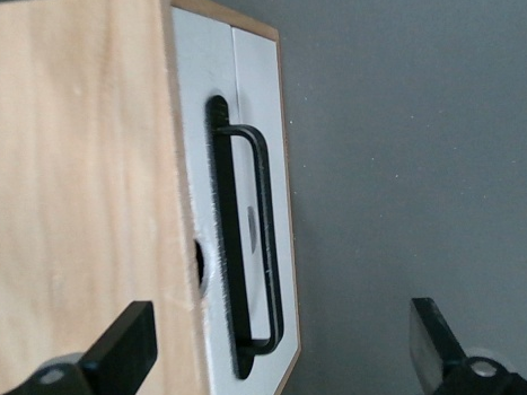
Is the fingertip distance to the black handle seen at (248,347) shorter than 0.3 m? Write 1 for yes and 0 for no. 1
